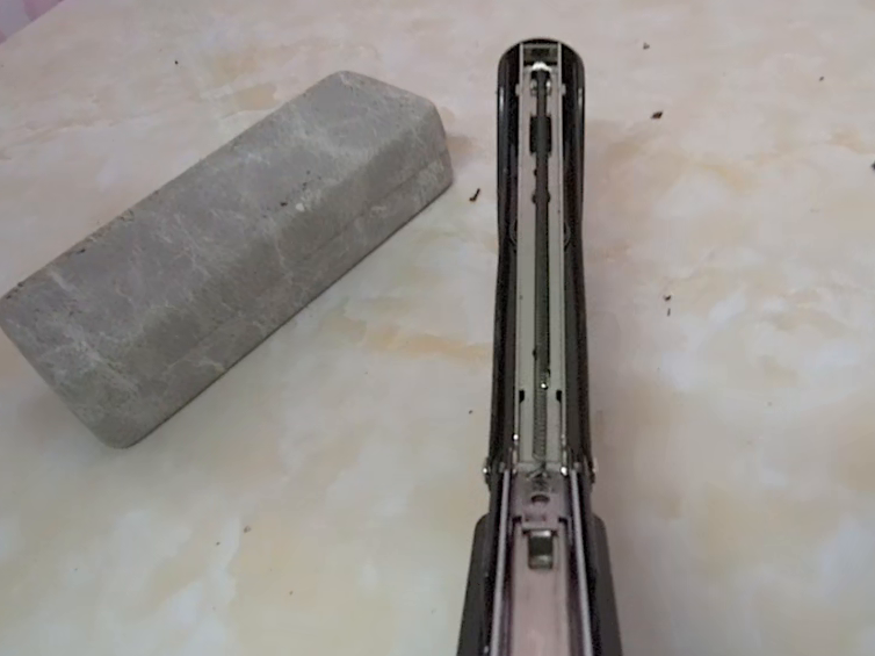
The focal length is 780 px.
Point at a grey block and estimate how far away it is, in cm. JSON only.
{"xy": [150, 308], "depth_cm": 24.5}
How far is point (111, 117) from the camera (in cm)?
42.3
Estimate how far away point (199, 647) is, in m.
0.205
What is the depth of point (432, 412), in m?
0.240
